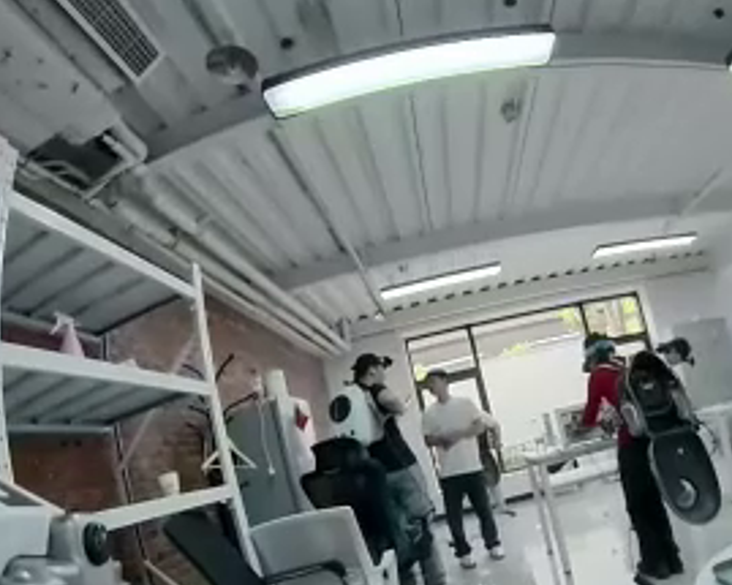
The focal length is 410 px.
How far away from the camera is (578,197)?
3.537 metres

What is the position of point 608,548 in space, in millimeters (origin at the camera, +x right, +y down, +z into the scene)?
(1568, 1604, 2002)

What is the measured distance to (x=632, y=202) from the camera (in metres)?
3.544

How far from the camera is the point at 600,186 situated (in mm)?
3380

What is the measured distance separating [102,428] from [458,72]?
87.78 inches

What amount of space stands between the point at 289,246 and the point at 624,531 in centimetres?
351.3

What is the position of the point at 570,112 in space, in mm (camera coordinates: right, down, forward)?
(1239, -1254, 2576)

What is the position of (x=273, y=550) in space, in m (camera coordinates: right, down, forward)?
(-0.436, 1.019, 1.491)

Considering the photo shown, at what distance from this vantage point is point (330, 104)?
189.1 cm

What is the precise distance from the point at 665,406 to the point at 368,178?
240.5 cm

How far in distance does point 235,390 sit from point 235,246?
44.69 inches

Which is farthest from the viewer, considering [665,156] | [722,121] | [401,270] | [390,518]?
[401,270]

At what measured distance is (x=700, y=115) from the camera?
8.152 ft

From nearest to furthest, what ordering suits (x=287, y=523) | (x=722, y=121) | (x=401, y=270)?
(x=287, y=523), (x=722, y=121), (x=401, y=270)

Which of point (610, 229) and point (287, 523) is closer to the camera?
point (287, 523)

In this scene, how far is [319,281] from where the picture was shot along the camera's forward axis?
397.6cm

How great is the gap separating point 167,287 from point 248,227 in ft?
5.376

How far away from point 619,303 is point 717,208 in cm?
146.0

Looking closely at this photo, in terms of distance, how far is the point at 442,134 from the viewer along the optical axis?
2.733 meters

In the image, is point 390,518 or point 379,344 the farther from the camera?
point 379,344

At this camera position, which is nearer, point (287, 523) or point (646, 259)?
point (287, 523)

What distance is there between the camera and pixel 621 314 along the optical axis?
4107 millimetres

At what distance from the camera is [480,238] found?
12.285 feet
